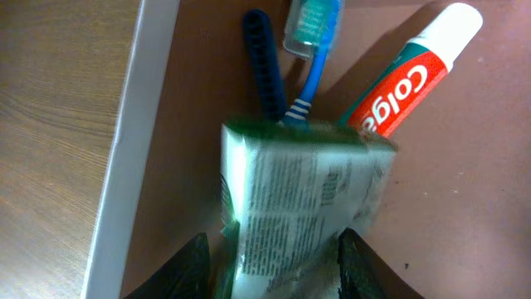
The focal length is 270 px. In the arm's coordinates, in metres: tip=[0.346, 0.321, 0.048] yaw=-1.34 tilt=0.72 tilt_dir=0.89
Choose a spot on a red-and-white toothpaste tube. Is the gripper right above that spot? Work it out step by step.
Red-and-white toothpaste tube: at (421, 66)
Going straight down, the gripper lands at: (262, 247)
Error right in the image ~ 0.053 m
Error up in the image ~ 0.070 m
Image right, in the arm's axes = (cos(yaw), sin(yaw)) = (cos(-1.34), sin(-1.34)) = (0.229, -0.973)
Image up, in the arm's axes = (-sin(yaw), cos(yaw)) = (0.973, 0.229)
Move = error right * image right + error up * image up = 0.053 * (0.229, -0.973) + 0.070 * (0.973, 0.229) = (0.080, -0.036) m
Goal = tip + move = (0.346, 0.321) + (0.080, -0.036) = (0.426, 0.285) m
Length of the move = sqrt(0.080**2 + (-0.036)**2) = 0.088 m
Lined up (within 0.02 m)? 0.088 >= 0.02, so no
